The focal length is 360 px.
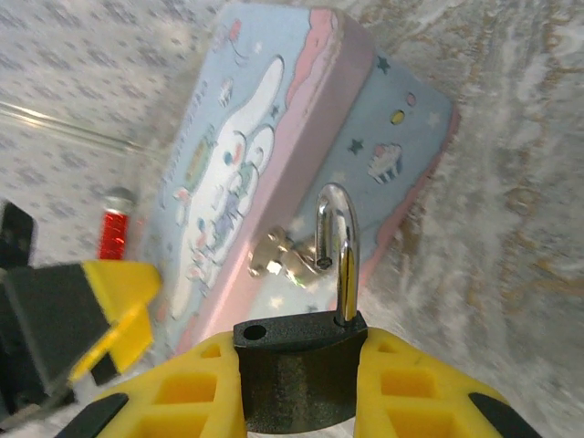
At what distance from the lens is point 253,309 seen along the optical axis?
0.483 feet

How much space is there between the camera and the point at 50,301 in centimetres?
16.1

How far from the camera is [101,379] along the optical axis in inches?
9.33

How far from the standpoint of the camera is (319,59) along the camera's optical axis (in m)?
0.117

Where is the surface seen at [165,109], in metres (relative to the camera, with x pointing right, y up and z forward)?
(-0.210, 0.180, 0.584)

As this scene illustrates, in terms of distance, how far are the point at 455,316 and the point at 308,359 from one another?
0.085m

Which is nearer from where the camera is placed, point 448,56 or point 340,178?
point 340,178

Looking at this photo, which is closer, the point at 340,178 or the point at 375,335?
the point at 375,335

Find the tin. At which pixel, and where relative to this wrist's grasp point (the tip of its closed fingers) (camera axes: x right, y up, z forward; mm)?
(228, 155), offset (-30, 64, 67)

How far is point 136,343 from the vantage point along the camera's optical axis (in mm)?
243

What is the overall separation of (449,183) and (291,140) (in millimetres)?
75

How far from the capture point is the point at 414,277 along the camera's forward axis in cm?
15.6

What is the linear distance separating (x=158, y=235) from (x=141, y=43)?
476mm

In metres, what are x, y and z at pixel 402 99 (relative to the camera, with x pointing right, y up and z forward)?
(0.041, 0.046, 0.134)

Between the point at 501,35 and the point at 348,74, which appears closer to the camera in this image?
the point at 348,74

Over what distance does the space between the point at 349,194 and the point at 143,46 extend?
56.6 centimetres

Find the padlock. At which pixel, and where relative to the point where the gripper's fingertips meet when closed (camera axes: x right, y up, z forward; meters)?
(292, 374), offset (-0.001, 0.001, -0.014)

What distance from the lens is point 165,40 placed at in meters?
0.555

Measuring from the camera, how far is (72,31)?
544 mm
